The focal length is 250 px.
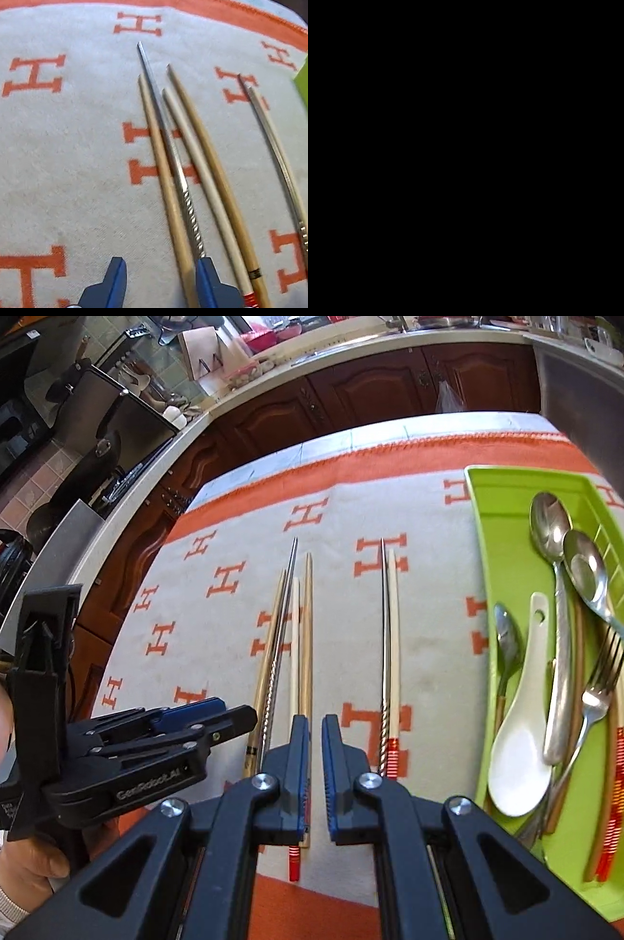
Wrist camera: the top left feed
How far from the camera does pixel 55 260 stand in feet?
0.370

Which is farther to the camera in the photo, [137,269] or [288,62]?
[288,62]

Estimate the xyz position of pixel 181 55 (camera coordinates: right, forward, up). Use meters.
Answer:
(0.024, 0.214, 0.090)

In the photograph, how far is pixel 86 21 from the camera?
0.215m

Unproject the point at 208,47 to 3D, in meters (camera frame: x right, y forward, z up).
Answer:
(0.052, 0.233, 0.108)

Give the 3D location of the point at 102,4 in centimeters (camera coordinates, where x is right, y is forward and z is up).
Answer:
(-5.4, 23.8, 16.6)

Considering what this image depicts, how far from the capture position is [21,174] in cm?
13.1

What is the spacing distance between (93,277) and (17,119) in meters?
0.110

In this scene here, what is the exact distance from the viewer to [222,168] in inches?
6.45

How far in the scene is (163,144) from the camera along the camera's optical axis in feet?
0.531

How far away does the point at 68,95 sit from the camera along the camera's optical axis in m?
0.166

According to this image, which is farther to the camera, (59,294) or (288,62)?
(288,62)

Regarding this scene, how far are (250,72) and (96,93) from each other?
151 millimetres

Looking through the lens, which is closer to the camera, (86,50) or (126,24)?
(86,50)

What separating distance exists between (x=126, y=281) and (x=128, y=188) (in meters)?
0.051

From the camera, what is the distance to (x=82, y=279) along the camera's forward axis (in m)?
0.111

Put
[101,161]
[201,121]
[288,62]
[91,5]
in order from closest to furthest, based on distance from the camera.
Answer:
[101,161] < [201,121] < [91,5] < [288,62]

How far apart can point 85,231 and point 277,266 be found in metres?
0.122

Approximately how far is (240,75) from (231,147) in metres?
0.089

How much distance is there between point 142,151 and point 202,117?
5.6 centimetres

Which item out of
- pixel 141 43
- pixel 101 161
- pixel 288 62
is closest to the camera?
pixel 101 161

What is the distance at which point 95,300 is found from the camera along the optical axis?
0.257 feet

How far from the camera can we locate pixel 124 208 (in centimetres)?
13.5
